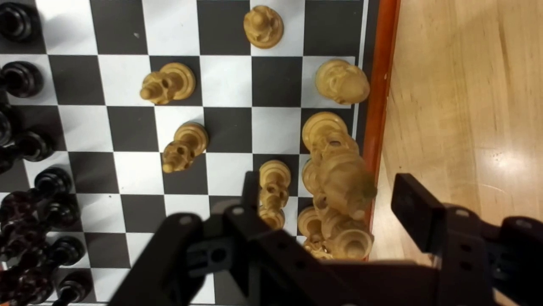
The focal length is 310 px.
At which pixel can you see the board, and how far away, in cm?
(275,129), 25.5 cm

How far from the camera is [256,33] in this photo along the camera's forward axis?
0.600ft

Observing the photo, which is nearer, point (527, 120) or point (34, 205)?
point (34, 205)

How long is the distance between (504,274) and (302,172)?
16.3 centimetres

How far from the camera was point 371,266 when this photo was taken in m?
0.093

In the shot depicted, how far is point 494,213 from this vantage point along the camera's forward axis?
297 millimetres

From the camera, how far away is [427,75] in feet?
0.850

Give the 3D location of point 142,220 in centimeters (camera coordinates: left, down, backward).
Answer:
(11.8, 6.1, -28.4)

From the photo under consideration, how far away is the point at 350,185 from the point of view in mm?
151

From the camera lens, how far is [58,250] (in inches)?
11.07

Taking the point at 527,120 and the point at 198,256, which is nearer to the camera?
the point at 198,256

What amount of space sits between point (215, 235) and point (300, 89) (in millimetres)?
159

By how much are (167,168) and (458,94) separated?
0.241 metres

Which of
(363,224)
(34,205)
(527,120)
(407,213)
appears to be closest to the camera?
(407,213)

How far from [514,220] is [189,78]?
209 mm

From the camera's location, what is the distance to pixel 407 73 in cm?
25.9

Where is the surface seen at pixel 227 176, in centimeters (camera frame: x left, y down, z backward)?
(3.9, 2.0, -26.8)

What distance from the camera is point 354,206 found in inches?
5.93
